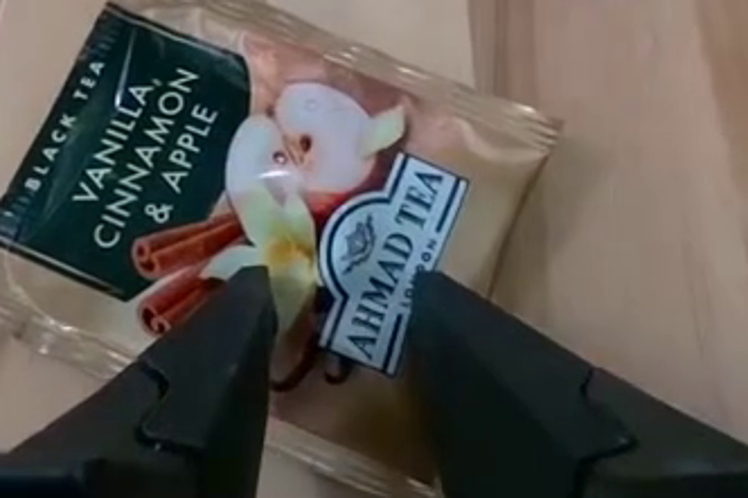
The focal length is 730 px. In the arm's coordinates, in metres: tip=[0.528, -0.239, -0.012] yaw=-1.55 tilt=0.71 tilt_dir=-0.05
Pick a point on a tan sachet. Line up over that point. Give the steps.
Tan sachet: at (246, 145)
Going straight down, the gripper lands at: (352, 311)
Error right in the image: about -0.016 m
Error up in the image: about 0.025 m
Image right, in the arm's axes = (cos(yaw), sin(yaw)) = (cos(-1.55), sin(-1.55)) = (0.021, -1.000)
Image up, in the arm's axes = (-sin(yaw), cos(yaw)) = (1.000, 0.021)
Move = error right * image right + error up * image up = -0.016 * (0.021, -1.000) + 0.025 * (1.000, 0.021) = (0.025, 0.017) m
Goal = tip + move = (0.528, -0.239) + (0.025, 0.017) = (0.553, -0.222) m
Length of the move = sqrt(0.025^2 + 0.017^2) = 0.030 m
Lined up before the move (within 0.02 m)? 0.030 >= 0.02, so no
